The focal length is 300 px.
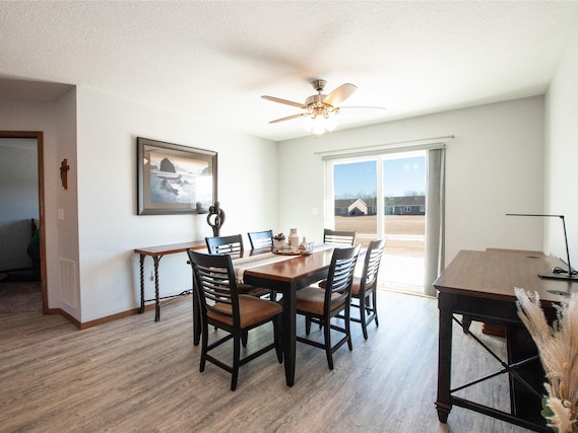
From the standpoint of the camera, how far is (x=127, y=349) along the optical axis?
2531mm

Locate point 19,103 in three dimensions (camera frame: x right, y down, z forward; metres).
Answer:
(-3.01, -1.26, 3.24)

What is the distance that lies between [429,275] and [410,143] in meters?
1.80

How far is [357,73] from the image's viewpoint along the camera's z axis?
2685mm

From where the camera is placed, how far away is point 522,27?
2.06 metres

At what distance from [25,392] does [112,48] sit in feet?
8.21

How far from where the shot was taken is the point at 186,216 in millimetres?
3971

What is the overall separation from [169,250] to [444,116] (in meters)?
3.80

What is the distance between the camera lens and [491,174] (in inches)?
142

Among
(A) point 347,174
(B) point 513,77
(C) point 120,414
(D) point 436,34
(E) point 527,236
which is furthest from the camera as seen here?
(A) point 347,174

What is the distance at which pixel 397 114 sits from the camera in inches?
154

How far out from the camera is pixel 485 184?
3.65 m

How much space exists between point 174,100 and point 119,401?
2914 millimetres

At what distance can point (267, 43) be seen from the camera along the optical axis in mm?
2177

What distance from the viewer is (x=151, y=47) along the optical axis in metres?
2.21

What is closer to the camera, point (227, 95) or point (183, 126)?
point (227, 95)

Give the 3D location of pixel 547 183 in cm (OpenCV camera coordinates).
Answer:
(273, -36, 318)

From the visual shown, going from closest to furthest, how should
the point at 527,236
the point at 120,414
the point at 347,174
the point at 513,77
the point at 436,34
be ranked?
the point at 120,414, the point at 436,34, the point at 513,77, the point at 527,236, the point at 347,174

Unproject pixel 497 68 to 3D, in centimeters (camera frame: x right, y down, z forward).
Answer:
(185, -132, 267)

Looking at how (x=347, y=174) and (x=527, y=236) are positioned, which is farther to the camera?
(x=347, y=174)

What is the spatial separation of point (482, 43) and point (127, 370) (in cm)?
362

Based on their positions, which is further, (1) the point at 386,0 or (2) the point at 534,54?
(2) the point at 534,54

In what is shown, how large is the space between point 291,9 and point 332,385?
2460 millimetres
